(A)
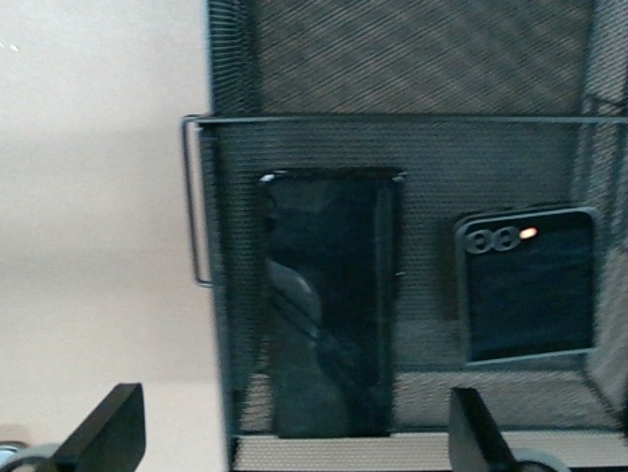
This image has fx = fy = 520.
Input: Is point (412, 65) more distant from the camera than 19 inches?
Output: Nope
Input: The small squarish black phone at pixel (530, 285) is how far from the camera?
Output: 10.4 inches
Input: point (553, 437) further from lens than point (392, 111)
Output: Nope
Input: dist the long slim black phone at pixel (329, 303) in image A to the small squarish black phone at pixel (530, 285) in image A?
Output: 4.1 inches
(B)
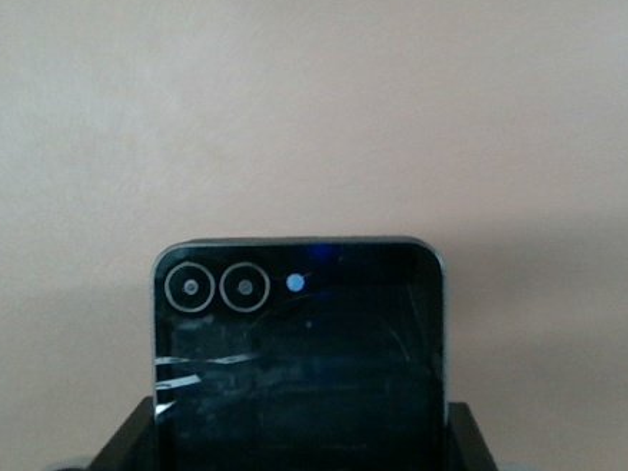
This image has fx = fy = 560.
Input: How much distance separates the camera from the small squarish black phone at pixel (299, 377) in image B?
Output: 5.7 inches
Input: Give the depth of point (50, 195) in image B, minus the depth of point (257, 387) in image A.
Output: -3.7 inches
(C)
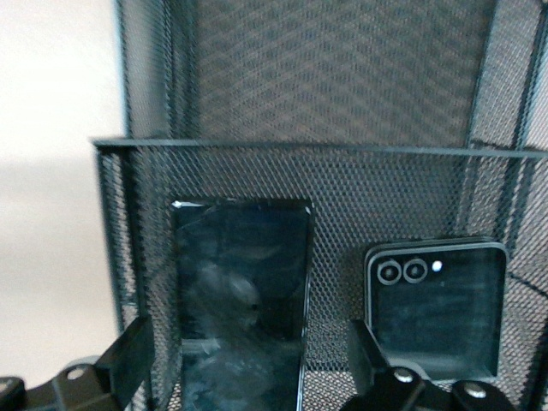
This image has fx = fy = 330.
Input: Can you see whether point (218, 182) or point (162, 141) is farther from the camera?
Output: Point (218, 182)
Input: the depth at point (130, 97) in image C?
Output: 6.3 inches
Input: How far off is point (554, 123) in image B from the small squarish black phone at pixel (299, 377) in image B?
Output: 6.4 inches
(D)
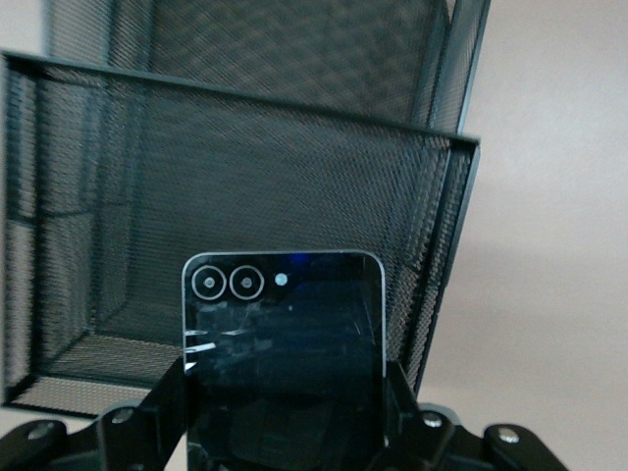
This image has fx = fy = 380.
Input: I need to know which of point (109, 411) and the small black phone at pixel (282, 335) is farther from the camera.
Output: The small black phone at pixel (282, 335)
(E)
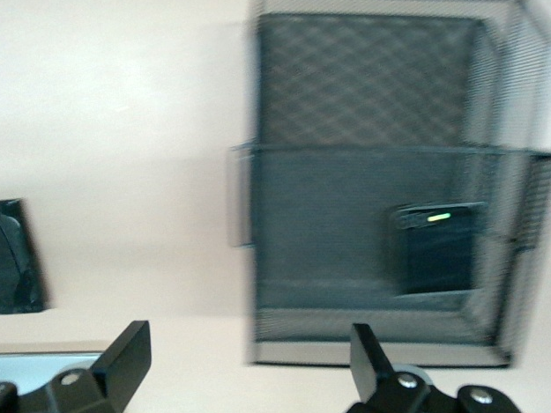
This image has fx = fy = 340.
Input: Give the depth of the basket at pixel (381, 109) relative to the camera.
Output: 15.6 inches
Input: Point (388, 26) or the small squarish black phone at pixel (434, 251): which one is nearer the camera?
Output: The small squarish black phone at pixel (434, 251)
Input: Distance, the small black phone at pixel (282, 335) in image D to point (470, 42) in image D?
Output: 8.0 inches
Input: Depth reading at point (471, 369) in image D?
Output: 15.5 inches
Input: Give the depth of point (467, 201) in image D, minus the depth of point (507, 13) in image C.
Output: -1.5 inches
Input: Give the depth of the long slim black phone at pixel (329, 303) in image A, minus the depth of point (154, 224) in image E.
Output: -6.3 inches
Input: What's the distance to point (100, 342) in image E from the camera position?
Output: 19.0 inches
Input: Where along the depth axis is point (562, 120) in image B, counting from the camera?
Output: 9.2 inches
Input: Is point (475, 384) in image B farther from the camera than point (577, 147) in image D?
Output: Nope
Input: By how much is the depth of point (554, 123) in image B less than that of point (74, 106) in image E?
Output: 6.7 inches
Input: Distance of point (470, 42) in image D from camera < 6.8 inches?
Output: Nope
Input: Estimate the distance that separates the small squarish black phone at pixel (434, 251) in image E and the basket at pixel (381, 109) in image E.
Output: 7.3 inches
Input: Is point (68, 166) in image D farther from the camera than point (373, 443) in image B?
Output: Yep
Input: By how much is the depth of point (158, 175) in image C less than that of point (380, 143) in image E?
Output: 8.7 inches
